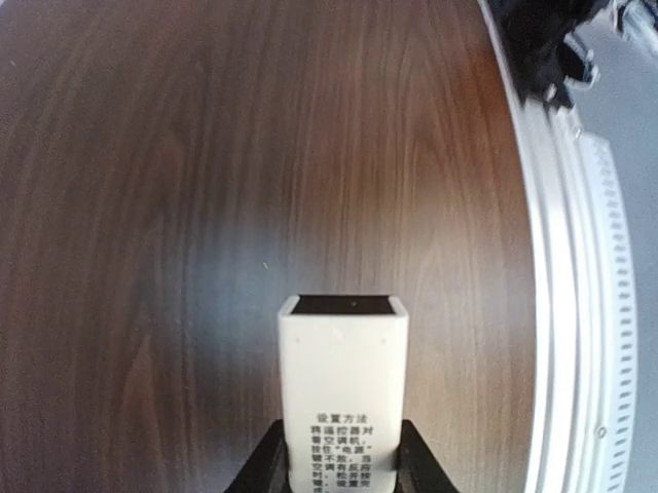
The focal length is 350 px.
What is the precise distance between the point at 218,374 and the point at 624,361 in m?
0.329

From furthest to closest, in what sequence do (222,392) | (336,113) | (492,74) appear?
(492,74), (336,113), (222,392)

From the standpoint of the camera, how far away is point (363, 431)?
74 millimetres

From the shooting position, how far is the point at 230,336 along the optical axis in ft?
0.661

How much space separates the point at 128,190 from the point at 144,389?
0.138 metres

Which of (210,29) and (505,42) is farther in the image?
(505,42)

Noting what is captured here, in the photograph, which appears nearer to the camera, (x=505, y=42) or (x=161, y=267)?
(x=161, y=267)

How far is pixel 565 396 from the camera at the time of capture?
21.4 cm

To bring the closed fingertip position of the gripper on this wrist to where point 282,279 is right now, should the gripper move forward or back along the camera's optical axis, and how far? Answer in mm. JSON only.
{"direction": "forward", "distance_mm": 120}

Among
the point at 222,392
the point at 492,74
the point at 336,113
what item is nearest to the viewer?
the point at 222,392

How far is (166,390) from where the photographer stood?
188 millimetres

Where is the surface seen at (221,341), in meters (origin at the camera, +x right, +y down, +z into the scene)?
(-0.071, 0.052, 0.200)

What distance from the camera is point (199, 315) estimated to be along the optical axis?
7.95 inches

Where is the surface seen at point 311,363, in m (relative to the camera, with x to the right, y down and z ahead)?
(-0.006, 0.023, 0.073)

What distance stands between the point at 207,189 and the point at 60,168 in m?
0.137

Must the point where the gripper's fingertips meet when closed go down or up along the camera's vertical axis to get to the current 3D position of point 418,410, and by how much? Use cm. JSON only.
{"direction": "down", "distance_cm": 4.5}

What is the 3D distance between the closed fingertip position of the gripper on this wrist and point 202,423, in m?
0.136

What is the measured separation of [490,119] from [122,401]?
353 mm

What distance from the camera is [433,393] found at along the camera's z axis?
0.679 ft

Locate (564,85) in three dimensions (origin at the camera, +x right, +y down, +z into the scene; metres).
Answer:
(0.238, -0.179, 0.279)

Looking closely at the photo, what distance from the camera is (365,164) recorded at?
237 millimetres

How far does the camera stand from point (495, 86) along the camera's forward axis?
0.895 feet

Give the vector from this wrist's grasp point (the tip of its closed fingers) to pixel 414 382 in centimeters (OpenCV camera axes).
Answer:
(4.8, 2.7, 11.4)

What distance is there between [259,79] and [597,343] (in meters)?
0.350

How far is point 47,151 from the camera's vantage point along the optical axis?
0.697ft

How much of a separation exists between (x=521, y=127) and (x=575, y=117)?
8.4 centimetres

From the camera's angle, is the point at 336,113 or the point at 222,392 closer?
the point at 222,392
